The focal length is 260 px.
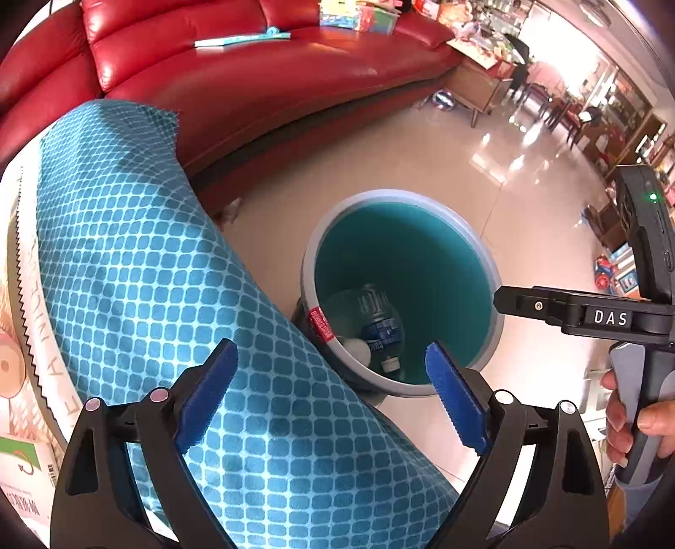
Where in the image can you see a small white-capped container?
(359, 349)

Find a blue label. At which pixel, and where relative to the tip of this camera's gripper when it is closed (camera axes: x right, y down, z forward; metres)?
(382, 327), offset (0.085, 0.052, 0.279)

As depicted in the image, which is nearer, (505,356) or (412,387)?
(412,387)

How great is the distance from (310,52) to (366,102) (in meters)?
0.282

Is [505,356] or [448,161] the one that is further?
[448,161]

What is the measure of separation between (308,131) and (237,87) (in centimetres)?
26.2

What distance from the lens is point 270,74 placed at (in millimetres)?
461

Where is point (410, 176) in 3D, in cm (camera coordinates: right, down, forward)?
(32.7, -39.5, 96.5)

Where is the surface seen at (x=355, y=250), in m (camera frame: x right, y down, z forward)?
(0.036, -0.034, 0.361)

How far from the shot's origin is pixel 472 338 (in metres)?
0.270

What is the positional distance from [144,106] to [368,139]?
94.1 cm

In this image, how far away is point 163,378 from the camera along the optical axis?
0.384ft

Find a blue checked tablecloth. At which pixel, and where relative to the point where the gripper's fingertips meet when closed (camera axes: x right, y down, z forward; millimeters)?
(169, 275), offset (-101, -34, 12)

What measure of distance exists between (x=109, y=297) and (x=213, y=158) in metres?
0.411

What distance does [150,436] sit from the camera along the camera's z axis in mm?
47

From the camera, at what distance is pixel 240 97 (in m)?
0.423

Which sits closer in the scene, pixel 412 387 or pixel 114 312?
pixel 114 312

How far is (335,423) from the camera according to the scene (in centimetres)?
12.7

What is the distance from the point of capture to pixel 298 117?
568mm

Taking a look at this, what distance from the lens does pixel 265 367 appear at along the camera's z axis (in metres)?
0.128

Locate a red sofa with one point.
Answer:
(253, 85)
